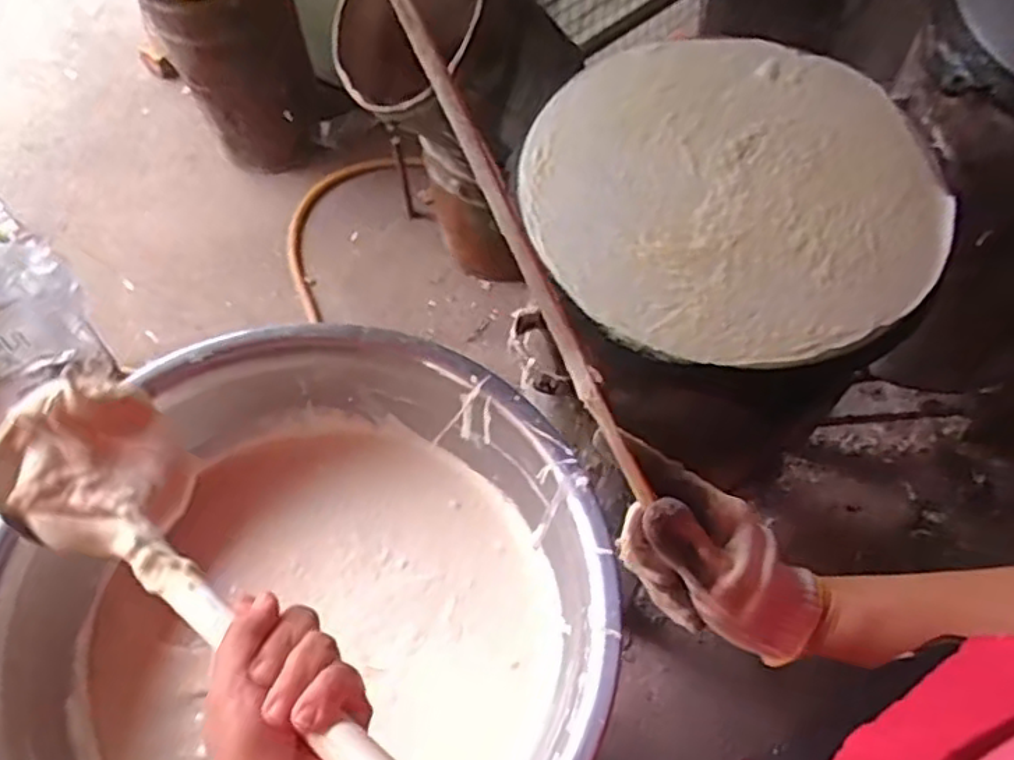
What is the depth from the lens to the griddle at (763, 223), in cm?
73.5
